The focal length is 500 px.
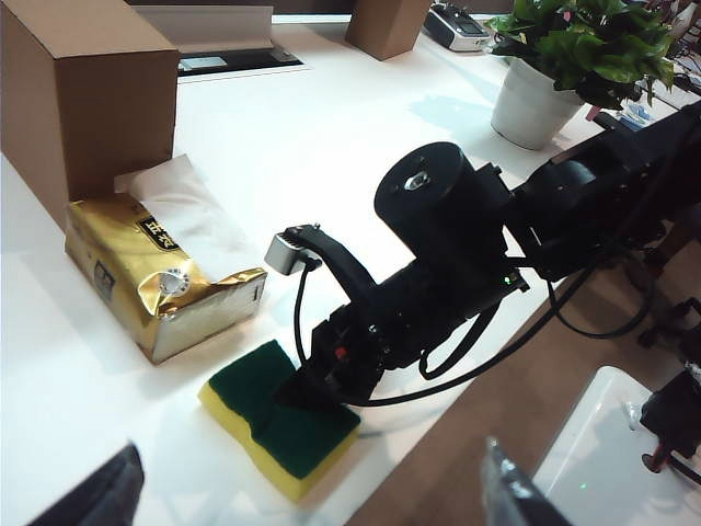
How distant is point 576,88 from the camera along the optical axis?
0.801m

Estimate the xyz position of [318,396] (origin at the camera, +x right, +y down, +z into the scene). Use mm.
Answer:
(-30, 95, 357)

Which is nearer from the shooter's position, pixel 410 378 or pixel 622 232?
pixel 622 232

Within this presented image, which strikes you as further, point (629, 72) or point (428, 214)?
point (629, 72)

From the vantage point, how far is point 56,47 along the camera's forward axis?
0.327 metres

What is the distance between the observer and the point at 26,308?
379 millimetres

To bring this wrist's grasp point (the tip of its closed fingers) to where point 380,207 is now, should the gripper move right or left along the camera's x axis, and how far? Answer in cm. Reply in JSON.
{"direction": "right", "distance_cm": 2.2}

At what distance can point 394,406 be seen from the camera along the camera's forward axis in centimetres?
42.6

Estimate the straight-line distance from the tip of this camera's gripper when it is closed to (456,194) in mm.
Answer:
199

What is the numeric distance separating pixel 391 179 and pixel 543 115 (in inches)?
26.66

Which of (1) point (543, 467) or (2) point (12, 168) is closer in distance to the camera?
(1) point (543, 467)

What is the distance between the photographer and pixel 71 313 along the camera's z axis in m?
0.388

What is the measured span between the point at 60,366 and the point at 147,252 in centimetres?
9.9

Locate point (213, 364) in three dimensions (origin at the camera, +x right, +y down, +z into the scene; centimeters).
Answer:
(-11.7, 8.0, 39.8)

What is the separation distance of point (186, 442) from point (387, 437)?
15.3 cm

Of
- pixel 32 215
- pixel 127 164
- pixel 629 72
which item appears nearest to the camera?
pixel 127 164

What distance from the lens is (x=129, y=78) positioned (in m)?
0.365

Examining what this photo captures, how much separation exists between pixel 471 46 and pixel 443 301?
1.107 m

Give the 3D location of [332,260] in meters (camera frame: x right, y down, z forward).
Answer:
(-0.019, -0.003, 0.343)

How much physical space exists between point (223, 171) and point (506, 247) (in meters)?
0.387

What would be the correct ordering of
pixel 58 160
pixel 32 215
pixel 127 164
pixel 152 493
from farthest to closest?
1. pixel 32 215
2. pixel 127 164
3. pixel 58 160
4. pixel 152 493

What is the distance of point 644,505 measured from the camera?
44.0cm

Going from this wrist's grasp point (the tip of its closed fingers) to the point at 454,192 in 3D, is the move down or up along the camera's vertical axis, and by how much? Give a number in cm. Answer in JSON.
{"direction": "up", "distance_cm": 7.7}

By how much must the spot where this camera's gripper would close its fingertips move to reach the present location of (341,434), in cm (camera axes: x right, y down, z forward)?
(-0.4, 8.4, 26.4)

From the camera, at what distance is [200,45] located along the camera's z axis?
0.798m

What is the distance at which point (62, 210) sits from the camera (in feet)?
1.373

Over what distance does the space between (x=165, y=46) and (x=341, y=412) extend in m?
0.303
